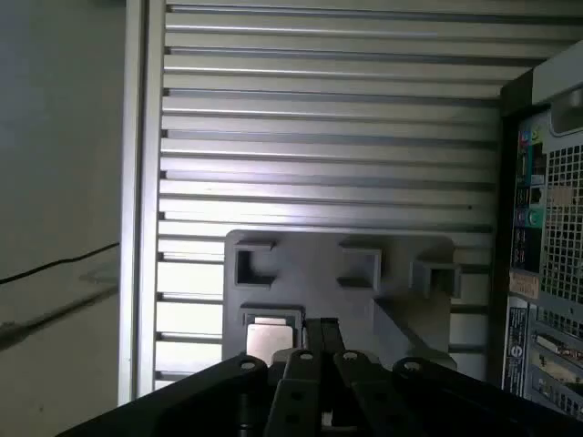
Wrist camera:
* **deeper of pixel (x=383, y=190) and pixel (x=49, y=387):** pixel (x=49, y=387)
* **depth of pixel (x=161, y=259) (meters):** 0.354
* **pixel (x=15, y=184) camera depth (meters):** 1.181
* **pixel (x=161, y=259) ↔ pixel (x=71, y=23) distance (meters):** 1.222
